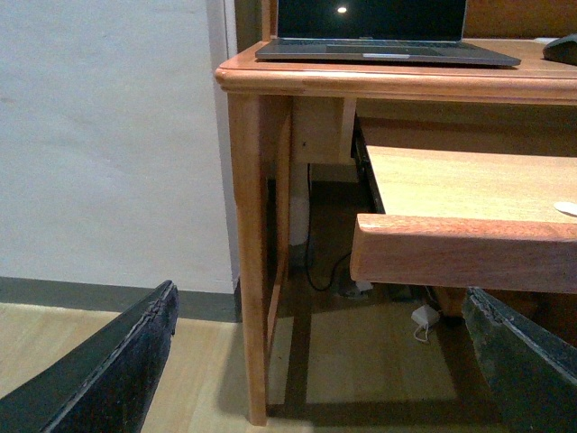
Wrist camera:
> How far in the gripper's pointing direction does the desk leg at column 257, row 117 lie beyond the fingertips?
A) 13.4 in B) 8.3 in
A)
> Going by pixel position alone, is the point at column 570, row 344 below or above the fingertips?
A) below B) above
A)
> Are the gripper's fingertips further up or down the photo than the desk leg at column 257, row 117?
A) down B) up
A)
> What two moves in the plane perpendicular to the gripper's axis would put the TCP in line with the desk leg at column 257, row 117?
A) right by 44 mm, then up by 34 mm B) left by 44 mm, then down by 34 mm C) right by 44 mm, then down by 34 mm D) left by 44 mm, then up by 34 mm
B)
